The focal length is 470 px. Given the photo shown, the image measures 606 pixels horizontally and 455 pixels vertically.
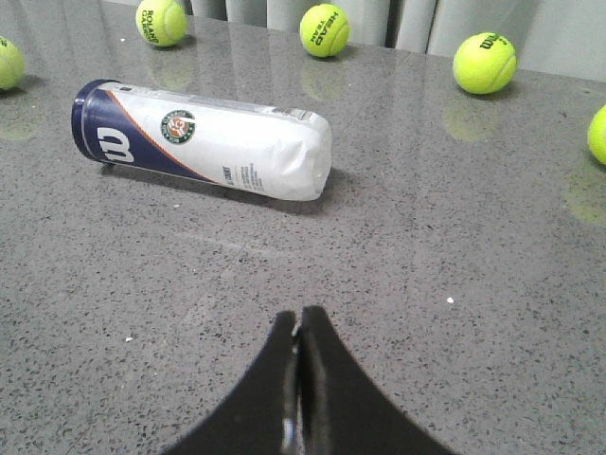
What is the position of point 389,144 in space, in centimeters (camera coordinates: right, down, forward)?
(9.0, -7.2, 46.7)

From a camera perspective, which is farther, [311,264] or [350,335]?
[311,264]

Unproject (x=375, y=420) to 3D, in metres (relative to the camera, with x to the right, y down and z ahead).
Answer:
(0.011, 0.030, 0.069)

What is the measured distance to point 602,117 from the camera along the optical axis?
0.416 metres

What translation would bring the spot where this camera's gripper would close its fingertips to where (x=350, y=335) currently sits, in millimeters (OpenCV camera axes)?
(29, 43, 177)

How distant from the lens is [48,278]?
33.2 cm

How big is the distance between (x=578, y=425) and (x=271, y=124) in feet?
0.886

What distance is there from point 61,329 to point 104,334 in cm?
2.9

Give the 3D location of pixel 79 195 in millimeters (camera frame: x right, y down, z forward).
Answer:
(-191, -18, 405)

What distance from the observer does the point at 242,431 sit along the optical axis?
65mm

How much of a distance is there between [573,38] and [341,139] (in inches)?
13.49

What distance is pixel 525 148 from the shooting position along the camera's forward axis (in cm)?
45.9

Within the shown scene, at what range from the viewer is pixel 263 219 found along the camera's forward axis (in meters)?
0.380

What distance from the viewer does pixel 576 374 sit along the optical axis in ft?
0.894

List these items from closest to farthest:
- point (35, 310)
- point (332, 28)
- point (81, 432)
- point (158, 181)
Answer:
point (81, 432) → point (35, 310) → point (158, 181) → point (332, 28)

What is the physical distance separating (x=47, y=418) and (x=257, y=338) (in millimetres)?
121

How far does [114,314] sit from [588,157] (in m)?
0.434

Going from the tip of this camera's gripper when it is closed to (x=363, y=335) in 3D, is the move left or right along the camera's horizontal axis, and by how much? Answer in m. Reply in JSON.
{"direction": "right", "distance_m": 0.037}

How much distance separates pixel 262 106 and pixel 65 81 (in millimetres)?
340

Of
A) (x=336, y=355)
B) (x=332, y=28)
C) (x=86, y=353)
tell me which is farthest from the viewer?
(x=332, y=28)

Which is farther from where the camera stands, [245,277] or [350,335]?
[245,277]

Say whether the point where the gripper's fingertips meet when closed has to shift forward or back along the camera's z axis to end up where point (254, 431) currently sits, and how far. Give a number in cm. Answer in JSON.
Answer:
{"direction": "back", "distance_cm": 5.1}

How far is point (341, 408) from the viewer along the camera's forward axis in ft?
0.236

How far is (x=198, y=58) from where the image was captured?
0.638 m

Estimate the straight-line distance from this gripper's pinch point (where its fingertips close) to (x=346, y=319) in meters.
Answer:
0.191

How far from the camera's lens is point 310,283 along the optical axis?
0.326 m
